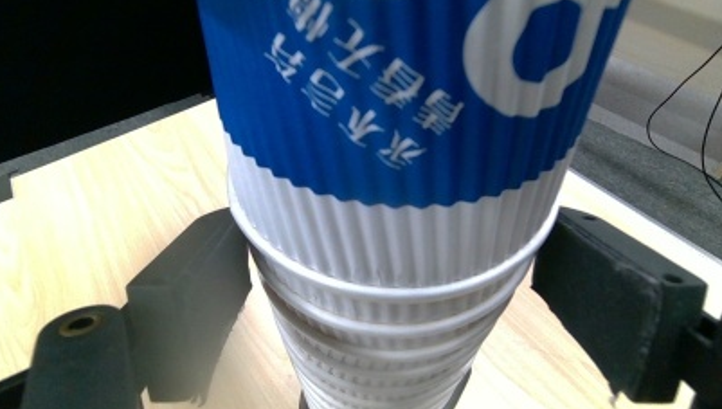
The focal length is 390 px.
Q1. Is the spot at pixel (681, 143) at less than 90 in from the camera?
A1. yes

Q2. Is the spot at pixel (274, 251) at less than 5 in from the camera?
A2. yes

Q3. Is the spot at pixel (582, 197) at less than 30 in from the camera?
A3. yes

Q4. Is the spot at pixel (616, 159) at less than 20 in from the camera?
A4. no

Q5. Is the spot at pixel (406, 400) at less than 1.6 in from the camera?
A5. no

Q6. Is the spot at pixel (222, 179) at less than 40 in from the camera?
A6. yes

